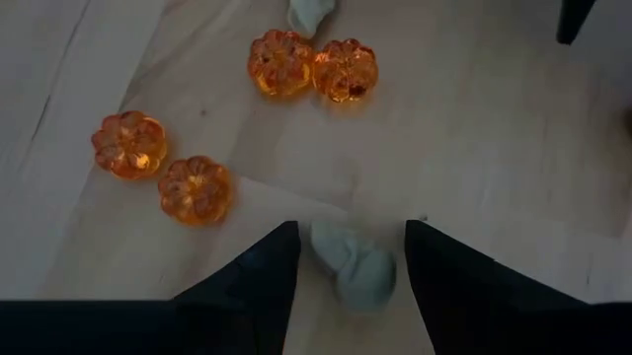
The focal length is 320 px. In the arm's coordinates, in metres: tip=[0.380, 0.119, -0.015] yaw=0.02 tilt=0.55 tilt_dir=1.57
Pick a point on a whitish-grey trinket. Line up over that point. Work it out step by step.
Whitish-grey trinket: pixel (353, 263)
Spot straight below the gripper: (351, 233)
Gap right in the picture ≈ 0.000 m
Gap up in the picture ≈ -0.010 m
Picture right, in the arm's axes = (cos(yaw), sin(yaw)) = (cos(0.02), sin(0.02)) = (1.000, 0.020)
Picture up, in the arm's axes = (-sin(yaw), cos(yaw)) = (-0.020, 1.000)
Move = gap right × picture right + gap up × picture up = 0.000 × (1.000, 0.020) + (-0.010) × (-0.020, 1.000) = (0.000, -0.010) m
Goal = tip + move = (0.380, 0.119) + (0.000, -0.010) = (0.380, 0.109) m
Length of the move = √(0.000² + (-0.010)²) = 0.010 m
Lined up already (within 0.02 m)? 0.010 < 0.02, so yes
